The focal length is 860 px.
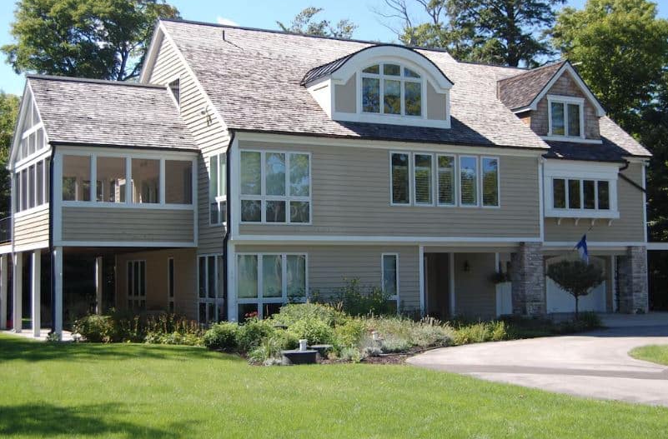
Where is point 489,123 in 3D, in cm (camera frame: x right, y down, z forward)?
(505, -310, 2792)

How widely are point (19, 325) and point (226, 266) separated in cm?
970

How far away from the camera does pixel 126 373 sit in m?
15.1

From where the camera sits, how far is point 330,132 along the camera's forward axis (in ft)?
78.5

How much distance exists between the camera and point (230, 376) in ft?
48.7

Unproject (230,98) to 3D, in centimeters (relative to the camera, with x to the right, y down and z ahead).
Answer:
(-288, -337, 2406)

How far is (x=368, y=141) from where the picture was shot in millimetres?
24567

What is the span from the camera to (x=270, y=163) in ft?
76.7

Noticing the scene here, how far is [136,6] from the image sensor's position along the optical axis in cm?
4884

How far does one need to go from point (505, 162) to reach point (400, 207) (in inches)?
159

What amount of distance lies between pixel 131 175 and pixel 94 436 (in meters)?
16.2

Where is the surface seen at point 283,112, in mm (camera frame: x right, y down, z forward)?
(-1432, -3030, 24297)

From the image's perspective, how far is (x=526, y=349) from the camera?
19985mm

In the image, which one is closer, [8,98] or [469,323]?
[469,323]

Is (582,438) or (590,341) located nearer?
(582,438)

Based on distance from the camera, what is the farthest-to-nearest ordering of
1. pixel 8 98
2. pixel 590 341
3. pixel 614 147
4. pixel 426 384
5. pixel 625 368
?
pixel 8 98
pixel 614 147
pixel 590 341
pixel 625 368
pixel 426 384

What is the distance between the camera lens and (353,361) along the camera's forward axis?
1761 centimetres

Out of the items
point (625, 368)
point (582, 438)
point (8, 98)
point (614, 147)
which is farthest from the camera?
point (8, 98)

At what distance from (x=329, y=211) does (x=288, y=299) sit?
2.72m

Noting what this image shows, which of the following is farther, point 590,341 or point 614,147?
point 614,147

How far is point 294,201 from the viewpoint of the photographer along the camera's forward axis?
23.7 m

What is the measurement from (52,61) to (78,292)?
15.5 meters

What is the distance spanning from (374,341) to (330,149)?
6.91 m
